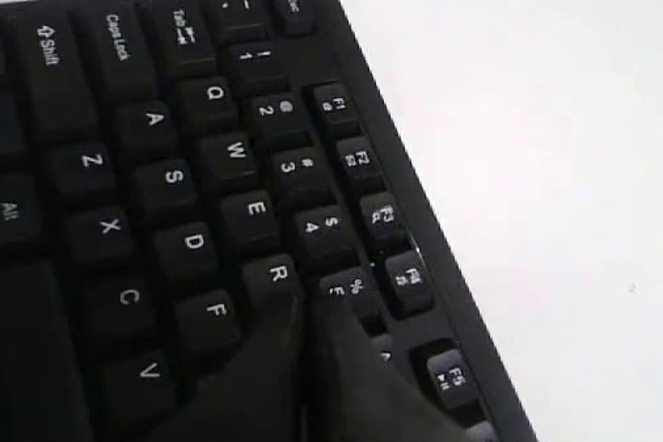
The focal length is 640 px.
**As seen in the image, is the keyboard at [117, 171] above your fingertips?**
Yes.

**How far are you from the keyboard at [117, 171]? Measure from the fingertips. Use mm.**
The keyboard at [117, 171] is 81 mm away.

